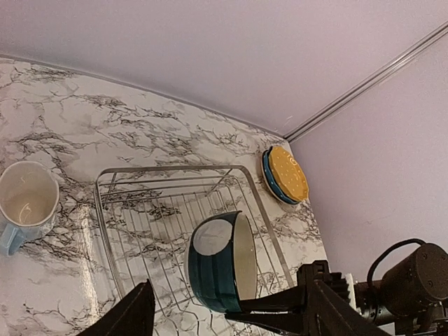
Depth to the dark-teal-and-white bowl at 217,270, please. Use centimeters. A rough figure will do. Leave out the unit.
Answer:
19
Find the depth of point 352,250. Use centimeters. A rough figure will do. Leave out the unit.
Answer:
73
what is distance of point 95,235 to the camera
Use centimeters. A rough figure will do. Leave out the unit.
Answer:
34
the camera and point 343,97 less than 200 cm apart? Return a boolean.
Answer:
true
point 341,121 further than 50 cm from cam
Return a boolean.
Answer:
true
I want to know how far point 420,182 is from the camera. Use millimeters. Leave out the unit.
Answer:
582
